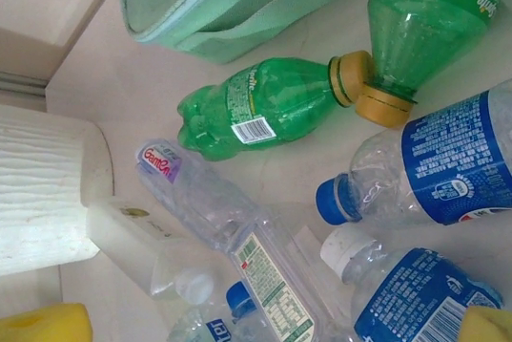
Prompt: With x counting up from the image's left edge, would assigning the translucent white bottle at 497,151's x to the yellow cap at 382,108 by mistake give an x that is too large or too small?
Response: too large

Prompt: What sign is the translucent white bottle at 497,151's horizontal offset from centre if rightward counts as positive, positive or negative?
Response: positive

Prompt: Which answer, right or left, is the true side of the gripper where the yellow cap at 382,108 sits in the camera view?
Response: right

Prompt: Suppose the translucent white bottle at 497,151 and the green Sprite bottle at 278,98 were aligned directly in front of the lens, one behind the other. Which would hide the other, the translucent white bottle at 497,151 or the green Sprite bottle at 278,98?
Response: the translucent white bottle

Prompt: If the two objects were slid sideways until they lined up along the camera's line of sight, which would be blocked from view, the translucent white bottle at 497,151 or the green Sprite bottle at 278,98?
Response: the green Sprite bottle

